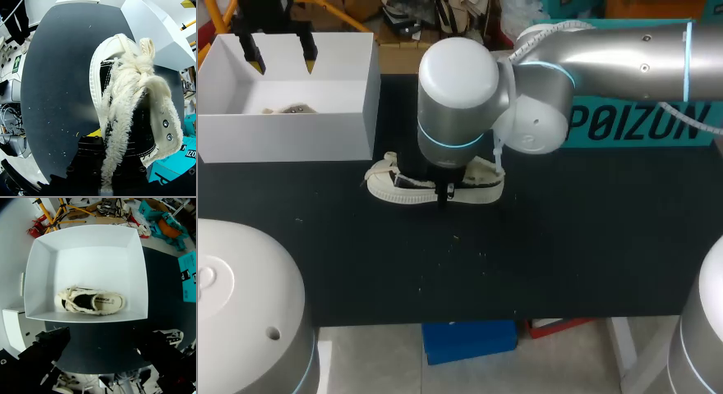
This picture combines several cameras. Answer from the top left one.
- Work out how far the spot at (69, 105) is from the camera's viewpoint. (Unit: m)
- About 0.187m
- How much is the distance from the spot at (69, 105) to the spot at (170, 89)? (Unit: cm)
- About 37.5cm
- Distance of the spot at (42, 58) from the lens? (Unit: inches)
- About 7.1in
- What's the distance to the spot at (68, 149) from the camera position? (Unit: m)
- About 0.174m
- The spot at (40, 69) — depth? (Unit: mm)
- About 179mm
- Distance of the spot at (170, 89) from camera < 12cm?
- No
